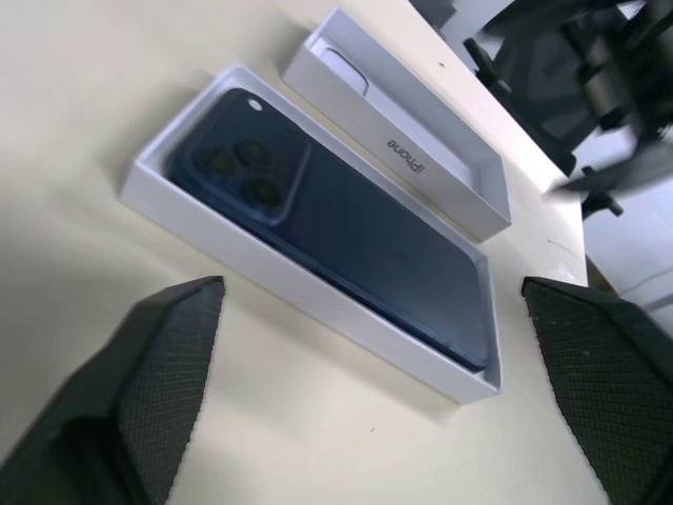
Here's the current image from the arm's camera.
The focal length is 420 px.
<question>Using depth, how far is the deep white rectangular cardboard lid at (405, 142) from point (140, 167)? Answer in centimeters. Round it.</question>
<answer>~19 centimeters</answer>
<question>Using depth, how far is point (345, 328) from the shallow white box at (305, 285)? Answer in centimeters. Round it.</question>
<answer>~3 centimeters</answer>
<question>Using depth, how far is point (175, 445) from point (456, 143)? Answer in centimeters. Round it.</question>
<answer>~36 centimeters</answer>
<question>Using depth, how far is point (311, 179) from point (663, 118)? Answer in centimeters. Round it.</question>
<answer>~16 centimeters</answer>
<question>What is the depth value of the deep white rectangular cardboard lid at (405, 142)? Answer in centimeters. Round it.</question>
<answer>~28 centimeters</answer>
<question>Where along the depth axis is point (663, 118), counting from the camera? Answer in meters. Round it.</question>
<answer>~0.18 meters</answer>
